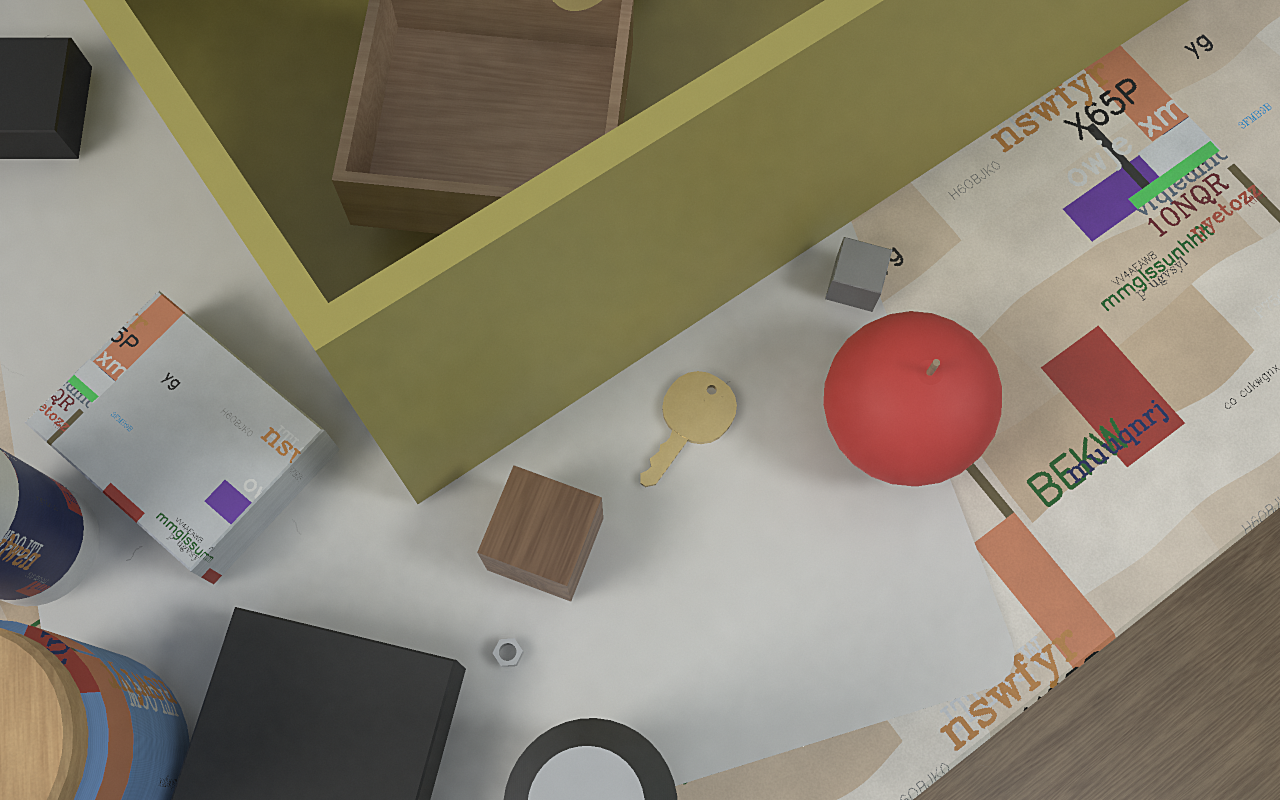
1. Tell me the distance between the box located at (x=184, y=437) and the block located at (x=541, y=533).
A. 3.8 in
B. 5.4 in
B
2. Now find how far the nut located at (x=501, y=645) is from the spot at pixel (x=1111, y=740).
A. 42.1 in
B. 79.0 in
A
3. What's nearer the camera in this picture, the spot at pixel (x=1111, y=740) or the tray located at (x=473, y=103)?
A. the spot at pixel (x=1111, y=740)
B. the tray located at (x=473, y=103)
B
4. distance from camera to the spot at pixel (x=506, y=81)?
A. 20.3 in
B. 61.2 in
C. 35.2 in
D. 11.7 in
A
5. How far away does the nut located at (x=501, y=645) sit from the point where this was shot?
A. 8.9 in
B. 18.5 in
B
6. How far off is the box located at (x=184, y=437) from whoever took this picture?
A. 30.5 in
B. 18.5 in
B
